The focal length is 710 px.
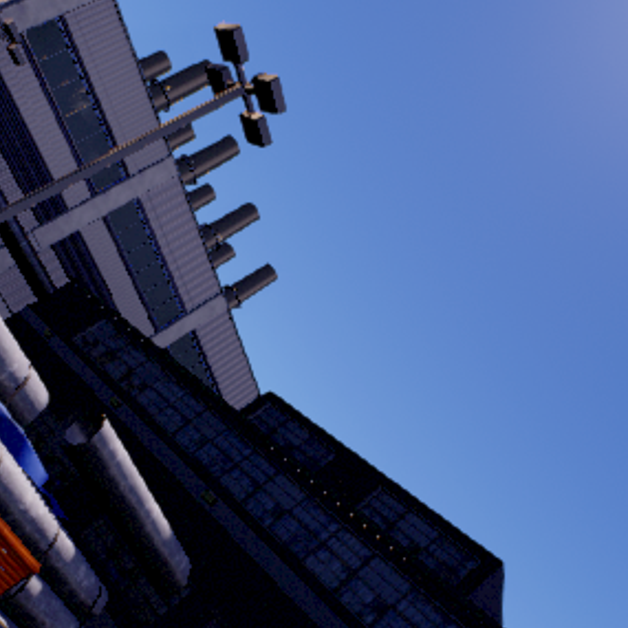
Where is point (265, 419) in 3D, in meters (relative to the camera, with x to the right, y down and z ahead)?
(-1.81, 3.94, 25.24)

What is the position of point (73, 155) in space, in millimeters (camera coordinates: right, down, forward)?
(-10524, -6724, 31190)

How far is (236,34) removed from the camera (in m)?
14.3

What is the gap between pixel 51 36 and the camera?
95.9ft

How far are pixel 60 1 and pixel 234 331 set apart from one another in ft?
60.4

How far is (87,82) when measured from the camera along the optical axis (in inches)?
1203

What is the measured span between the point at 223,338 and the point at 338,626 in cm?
2629

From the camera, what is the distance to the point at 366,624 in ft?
49.1

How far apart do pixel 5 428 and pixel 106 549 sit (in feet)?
14.5

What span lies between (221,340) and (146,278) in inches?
247

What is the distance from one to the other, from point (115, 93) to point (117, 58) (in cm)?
140

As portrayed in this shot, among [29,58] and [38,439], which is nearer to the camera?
[38,439]

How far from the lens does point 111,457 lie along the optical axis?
14.0 meters

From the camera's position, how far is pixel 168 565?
1611 centimetres

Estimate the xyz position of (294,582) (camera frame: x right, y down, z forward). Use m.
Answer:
(-0.49, 6.38, 16.00)

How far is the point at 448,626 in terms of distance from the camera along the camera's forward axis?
14.6 meters

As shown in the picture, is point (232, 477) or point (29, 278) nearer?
point (232, 477)

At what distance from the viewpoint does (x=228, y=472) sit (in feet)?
63.8

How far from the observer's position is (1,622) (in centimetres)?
1312

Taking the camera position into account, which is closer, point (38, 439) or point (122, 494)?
point (122, 494)

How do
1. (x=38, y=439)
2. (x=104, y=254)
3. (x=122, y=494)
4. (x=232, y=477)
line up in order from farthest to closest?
(x=104, y=254)
(x=38, y=439)
(x=232, y=477)
(x=122, y=494)

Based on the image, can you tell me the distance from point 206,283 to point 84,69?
39.5ft

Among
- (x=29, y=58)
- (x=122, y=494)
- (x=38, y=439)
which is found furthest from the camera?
(x=29, y=58)
